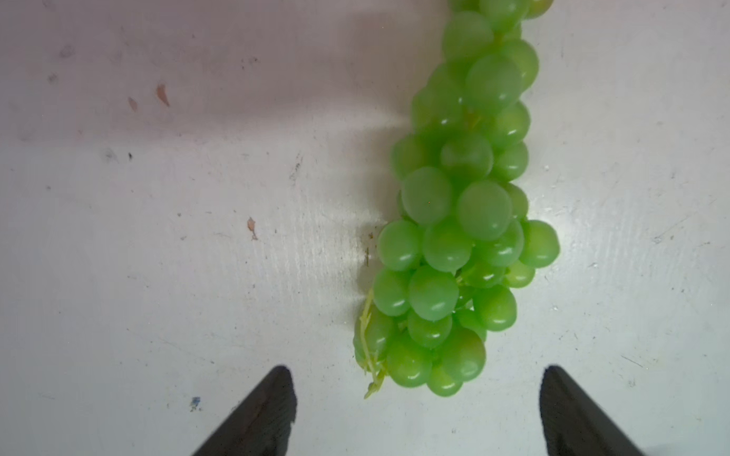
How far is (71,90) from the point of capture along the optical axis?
15.4cm

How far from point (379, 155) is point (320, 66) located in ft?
0.145

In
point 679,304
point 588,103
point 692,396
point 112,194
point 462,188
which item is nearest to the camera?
point 462,188

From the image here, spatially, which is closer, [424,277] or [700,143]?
[424,277]

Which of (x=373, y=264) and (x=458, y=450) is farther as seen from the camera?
(x=458, y=450)

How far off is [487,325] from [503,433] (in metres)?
0.136

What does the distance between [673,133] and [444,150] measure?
134mm

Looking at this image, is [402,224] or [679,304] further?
[679,304]

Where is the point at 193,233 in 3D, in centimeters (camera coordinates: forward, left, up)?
(17.9, 7.8, -0.1)

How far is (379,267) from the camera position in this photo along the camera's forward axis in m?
0.188

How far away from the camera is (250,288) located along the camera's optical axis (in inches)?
7.57

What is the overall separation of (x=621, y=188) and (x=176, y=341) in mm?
244

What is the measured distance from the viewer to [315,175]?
167 mm

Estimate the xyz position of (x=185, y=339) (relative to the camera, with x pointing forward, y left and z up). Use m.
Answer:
(0.205, 0.091, -0.052)

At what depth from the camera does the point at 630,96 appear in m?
0.148

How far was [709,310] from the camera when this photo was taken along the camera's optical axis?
0.659 ft

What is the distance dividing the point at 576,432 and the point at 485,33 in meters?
0.109

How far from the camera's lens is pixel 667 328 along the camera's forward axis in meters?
0.206

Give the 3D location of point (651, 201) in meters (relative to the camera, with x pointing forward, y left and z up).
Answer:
(0.170, -0.154, 0.013)

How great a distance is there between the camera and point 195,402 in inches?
8.78

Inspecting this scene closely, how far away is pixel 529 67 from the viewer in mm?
112

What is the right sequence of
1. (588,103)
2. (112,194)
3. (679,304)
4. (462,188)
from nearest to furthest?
(462,188), (588,103), (112,194), (679,304)

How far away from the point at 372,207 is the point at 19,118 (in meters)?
0.146
